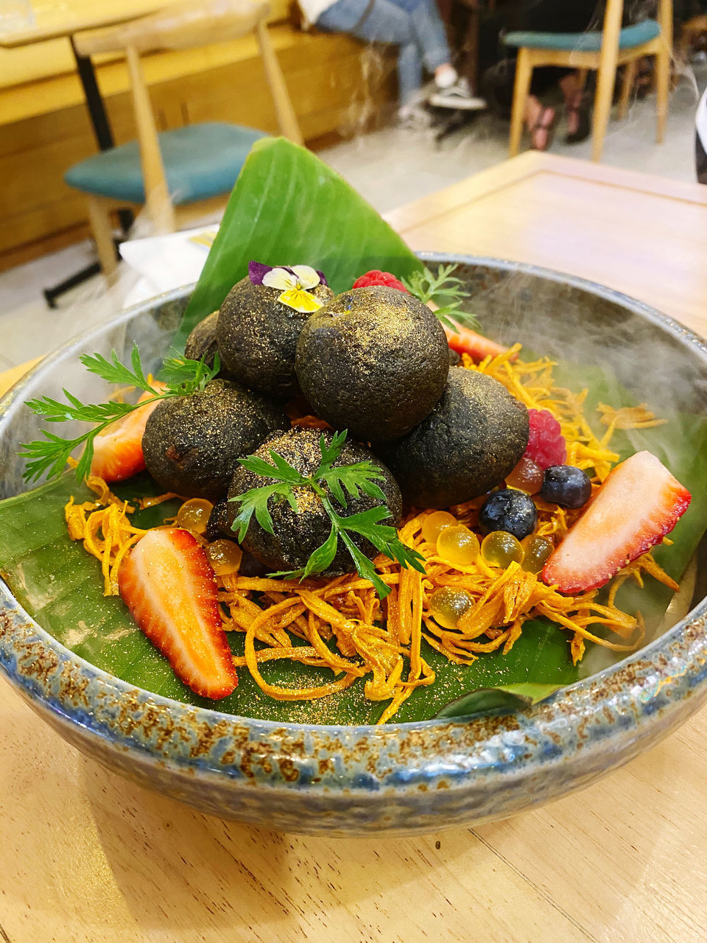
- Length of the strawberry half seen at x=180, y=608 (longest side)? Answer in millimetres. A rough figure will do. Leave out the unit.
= 51
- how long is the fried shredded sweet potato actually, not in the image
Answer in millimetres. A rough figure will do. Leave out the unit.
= 157
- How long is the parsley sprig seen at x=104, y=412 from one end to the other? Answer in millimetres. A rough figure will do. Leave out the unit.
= 69
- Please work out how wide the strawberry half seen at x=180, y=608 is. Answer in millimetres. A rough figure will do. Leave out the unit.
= 24
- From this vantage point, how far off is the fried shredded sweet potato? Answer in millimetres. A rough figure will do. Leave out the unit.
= 286
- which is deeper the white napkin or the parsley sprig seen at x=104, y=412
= white napkin
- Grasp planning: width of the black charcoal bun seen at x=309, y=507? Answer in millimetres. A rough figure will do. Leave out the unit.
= 46
